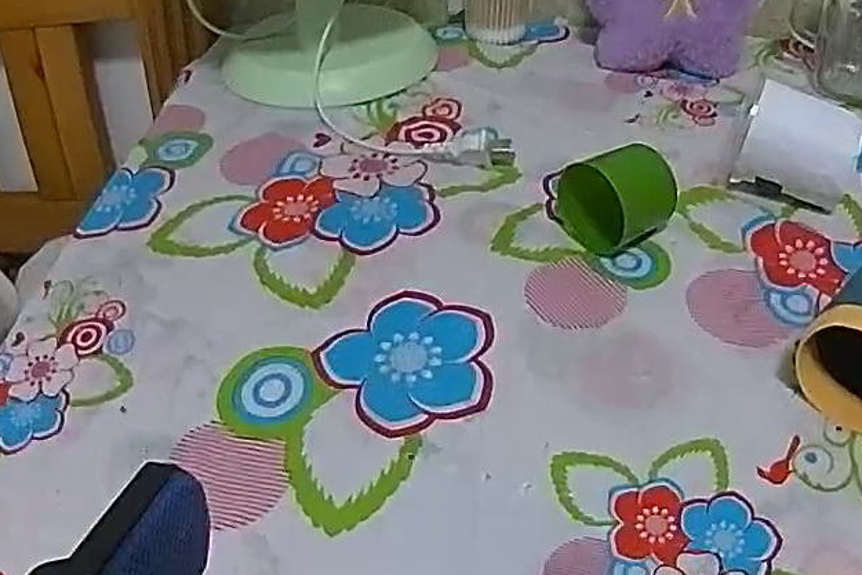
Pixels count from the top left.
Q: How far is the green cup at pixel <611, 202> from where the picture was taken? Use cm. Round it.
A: It's about 49 centimeters away.
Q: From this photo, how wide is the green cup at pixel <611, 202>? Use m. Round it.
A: Looks like 0.07 meters.
